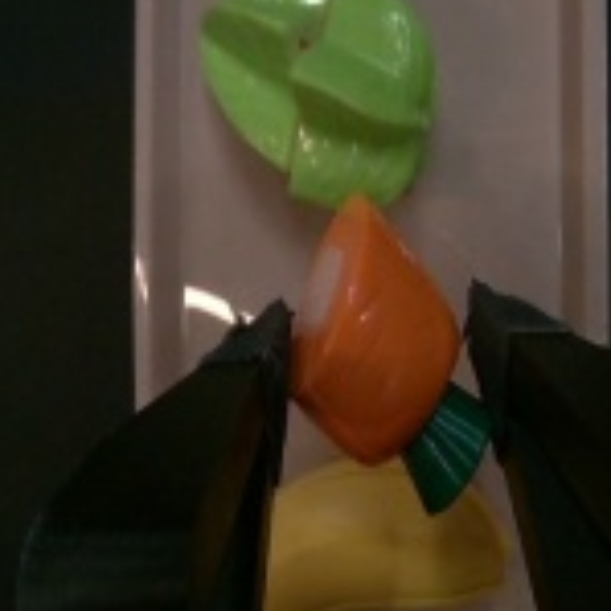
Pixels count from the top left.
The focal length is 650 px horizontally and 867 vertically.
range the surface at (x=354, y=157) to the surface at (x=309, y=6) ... 3.3 cm.
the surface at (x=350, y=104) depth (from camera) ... 16.3 cm.
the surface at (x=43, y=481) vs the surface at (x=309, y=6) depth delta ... 8.7 cm.
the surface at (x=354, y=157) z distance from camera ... 17.2 cm.
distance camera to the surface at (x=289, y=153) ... 17.6 cm.
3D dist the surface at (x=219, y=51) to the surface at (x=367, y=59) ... 4.6 cm.
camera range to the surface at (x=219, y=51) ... 18.6 cm.
